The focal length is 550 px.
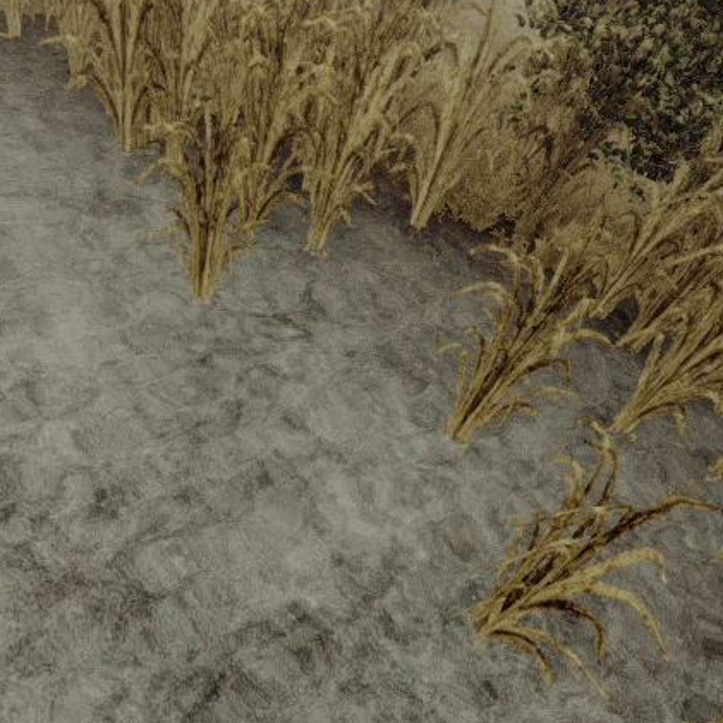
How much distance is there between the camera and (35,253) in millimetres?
3181

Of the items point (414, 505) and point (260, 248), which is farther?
point (260, 248)

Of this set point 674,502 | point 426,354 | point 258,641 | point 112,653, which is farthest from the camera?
point 426,354

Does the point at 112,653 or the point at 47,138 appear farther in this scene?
the point at 47,138

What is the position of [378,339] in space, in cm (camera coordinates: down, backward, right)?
(-14, -357, 10)

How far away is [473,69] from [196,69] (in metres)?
1.87

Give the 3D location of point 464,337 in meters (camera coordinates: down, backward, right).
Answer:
(-0.16, -3.86, 0.71)

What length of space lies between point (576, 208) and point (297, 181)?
8.17 ft

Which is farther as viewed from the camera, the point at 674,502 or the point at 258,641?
the point at 258,641

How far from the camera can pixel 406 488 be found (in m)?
2.80

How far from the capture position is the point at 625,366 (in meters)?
4.22

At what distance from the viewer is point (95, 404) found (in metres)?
2.59

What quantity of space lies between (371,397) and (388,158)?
3291 millimetres

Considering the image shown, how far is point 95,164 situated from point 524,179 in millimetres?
3477

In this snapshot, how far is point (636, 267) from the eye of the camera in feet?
13.7

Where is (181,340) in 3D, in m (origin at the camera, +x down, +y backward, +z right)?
(-0.11, -3.05, -1.02)

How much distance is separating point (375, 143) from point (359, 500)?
380 cm

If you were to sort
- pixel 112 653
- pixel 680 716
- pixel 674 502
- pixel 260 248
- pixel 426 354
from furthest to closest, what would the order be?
pixel 260 248 > pixel 426 354 > pixel 680 716 > pixel 112 653 > pixel 674 502

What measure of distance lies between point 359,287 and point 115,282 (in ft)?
5.25

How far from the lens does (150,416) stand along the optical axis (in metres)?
2.64

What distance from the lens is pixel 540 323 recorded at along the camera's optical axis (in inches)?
101

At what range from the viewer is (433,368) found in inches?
139

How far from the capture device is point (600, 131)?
4478mm
